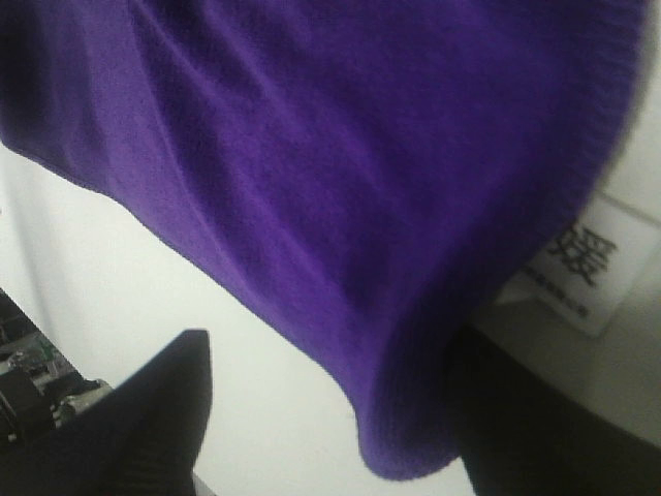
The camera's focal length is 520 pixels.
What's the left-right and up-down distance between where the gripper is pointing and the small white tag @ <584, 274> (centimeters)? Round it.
4 right, 4 up
